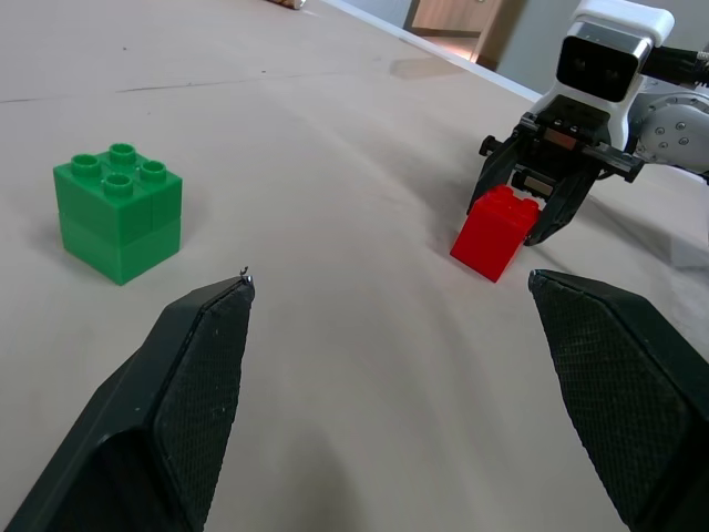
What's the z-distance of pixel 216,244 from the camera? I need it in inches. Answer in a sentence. The z-distance from the camera to pixel 216,244 is 8.4 inches.
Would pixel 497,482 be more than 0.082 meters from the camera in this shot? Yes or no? Yes
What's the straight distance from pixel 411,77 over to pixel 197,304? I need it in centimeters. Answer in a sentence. The distance separating pixel 411,77 and pixel 197,304 is roughly 54.7 centimeters.
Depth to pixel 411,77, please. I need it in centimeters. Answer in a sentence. Relative to the camera, pixel 411,77 sits at a depth of 55.5 centimeters.
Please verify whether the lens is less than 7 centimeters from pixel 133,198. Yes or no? No
